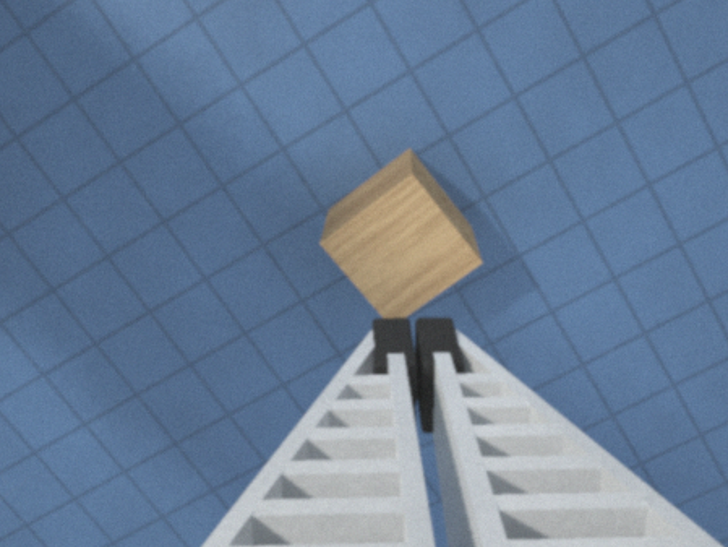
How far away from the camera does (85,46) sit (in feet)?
1.109

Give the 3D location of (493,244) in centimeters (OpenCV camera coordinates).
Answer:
(6.0, -1.4, 36.5)

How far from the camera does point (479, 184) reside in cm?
35.5

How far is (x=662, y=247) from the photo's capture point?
363mm

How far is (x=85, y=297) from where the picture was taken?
1.252 ft

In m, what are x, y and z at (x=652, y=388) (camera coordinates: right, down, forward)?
(0.143, 0.057, 0.390)

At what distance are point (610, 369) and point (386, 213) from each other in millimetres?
152

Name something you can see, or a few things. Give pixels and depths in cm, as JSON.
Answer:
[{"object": "cube", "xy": [401, 237], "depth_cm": 31.6}]

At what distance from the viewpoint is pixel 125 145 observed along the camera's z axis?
0.353 meters

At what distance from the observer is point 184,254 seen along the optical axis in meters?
0.372

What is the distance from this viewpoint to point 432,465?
1.345 ft

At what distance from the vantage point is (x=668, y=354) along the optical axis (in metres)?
0.383
